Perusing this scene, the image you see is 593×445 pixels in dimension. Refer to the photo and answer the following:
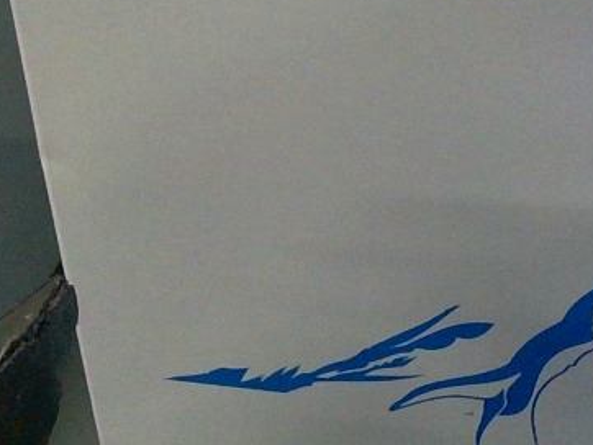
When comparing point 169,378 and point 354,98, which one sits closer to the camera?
point 354,98

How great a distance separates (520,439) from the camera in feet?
0.772

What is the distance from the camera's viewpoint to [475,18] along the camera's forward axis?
0.159 m

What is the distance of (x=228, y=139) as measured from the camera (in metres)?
0.187

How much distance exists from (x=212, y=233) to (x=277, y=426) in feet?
0.279

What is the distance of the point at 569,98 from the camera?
0.168m

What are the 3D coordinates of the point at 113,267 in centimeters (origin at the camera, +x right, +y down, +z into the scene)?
(-6.1, 1.5, 21.8)

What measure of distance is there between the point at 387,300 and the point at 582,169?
0.070 meters

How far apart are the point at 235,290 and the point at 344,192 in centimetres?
5.1

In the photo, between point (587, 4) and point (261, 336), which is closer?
point (587, 4)

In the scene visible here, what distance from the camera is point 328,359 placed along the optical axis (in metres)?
0.227

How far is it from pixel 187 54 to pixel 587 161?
111 mm

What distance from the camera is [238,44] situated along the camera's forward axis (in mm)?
171

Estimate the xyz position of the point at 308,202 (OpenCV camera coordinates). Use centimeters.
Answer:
(0.4, -0.6, 19.6)

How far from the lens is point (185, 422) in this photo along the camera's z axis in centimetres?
25.0

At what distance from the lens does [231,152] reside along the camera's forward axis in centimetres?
18.9

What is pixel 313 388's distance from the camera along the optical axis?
235 mm

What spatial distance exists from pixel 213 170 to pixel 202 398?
96 millimetres

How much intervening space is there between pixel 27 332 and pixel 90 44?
0.370 feet

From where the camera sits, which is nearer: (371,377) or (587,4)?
(587,4)

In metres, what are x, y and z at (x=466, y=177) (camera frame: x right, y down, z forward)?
(0.047, -0.013, 0.182)
